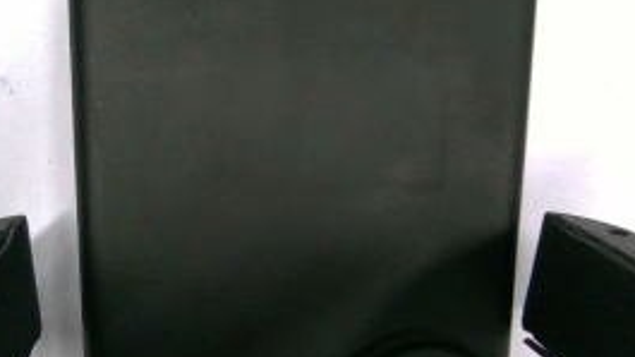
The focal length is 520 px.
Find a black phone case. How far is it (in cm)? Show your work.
Position in the image: (293, 188)
Endpoints: (82, 234), (516, 234)
Size in pixels = 516 - 82 = 434 px
Real size ≈ 7.6 cm
Distance = focal length × real size / size in pixels = 520 × 7.6 / 434 = 9.1 cm
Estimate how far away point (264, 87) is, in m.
0.088
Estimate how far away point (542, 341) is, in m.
0.084
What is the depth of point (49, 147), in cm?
9.9
